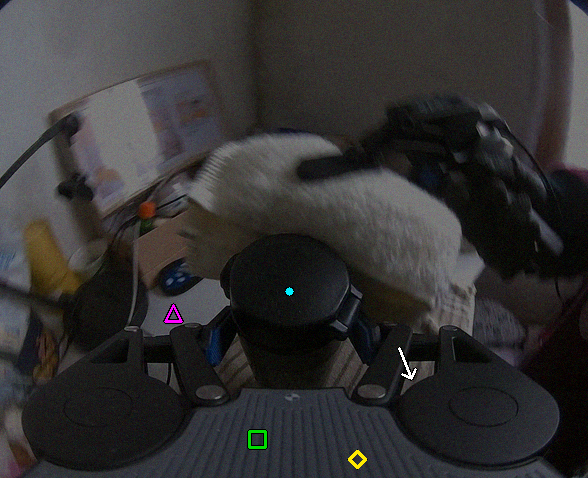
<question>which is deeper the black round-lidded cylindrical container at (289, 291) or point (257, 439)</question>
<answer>black round-lidded cylindrical container at (289, 291)</answer>
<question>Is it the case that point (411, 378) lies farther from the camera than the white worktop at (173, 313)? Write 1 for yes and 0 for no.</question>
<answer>0</answer>
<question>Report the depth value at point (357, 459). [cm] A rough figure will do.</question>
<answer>4</answer>
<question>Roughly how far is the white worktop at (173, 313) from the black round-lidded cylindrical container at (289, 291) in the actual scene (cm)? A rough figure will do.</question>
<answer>34</answer>
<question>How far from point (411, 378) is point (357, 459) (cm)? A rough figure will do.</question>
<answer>30</answer>
